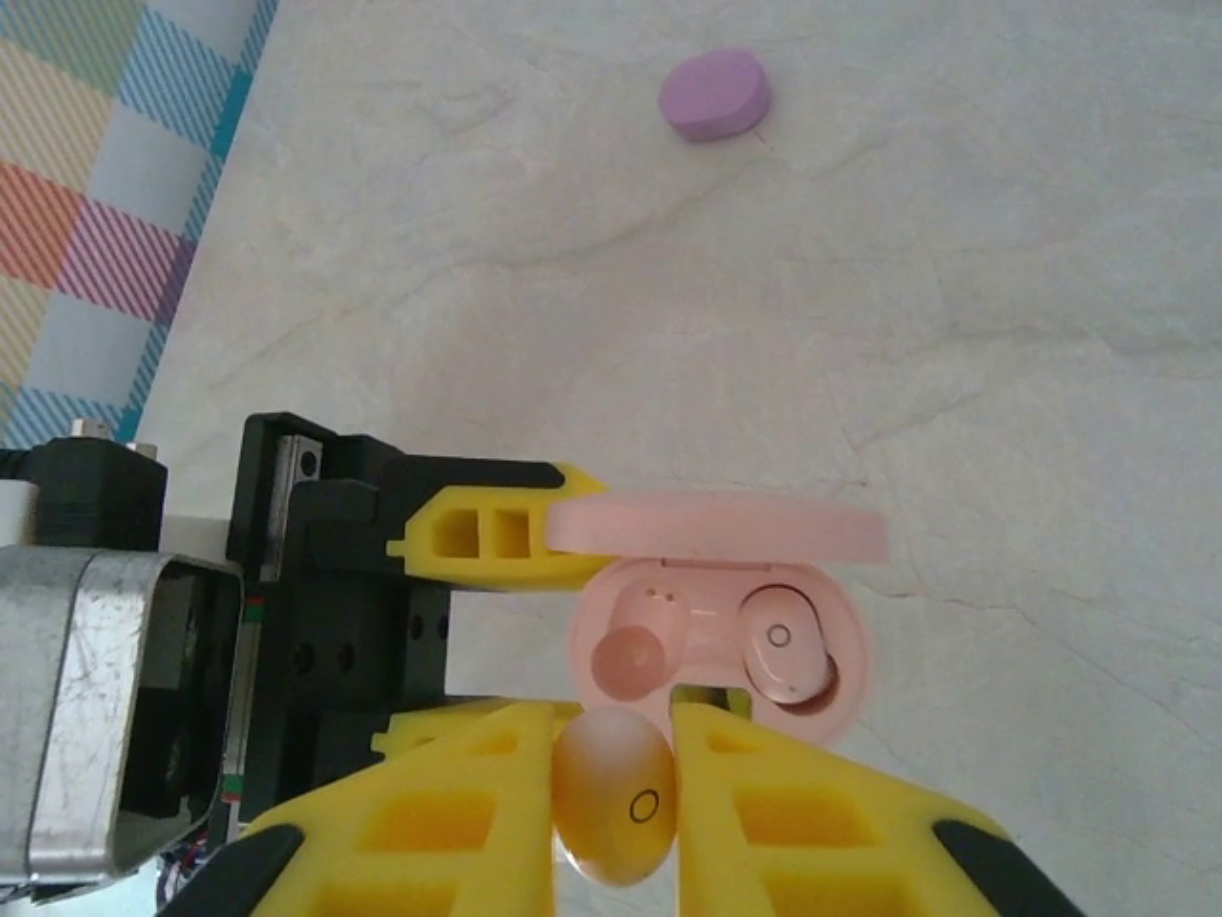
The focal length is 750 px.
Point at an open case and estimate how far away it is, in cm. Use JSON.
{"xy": [736, 650], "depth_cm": 14.4}
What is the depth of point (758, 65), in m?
0.394
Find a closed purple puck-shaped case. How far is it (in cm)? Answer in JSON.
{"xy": [715, 92], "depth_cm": 40.4}
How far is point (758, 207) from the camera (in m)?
0.407
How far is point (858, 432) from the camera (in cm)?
36.1
